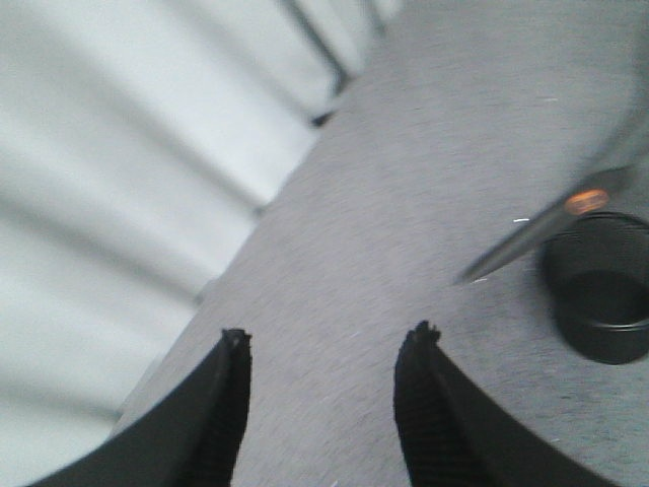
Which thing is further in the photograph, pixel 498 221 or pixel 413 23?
pixel 413 23

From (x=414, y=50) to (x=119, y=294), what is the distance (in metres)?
0.479

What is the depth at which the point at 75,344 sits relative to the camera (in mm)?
493

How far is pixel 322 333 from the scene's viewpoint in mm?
515

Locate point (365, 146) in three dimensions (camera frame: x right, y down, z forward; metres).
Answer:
(0.050, -0.096, 0.623)

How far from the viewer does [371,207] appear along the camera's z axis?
0.572m

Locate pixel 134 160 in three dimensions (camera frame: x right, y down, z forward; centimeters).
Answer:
(-18.3, -6.0, 48.1)

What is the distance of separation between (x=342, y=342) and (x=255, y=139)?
25.2 centimetres

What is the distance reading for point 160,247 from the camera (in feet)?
1.751

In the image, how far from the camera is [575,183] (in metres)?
0.494

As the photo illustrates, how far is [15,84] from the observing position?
1.276 ft

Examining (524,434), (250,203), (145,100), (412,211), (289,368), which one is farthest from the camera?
(250,203)

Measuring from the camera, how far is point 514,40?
62.0 centimetres

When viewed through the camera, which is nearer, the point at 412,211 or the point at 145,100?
the point at 145,100

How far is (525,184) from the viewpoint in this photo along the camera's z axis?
1.686 ft

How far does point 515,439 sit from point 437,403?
0.014 meters

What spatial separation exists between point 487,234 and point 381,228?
11.2 cm
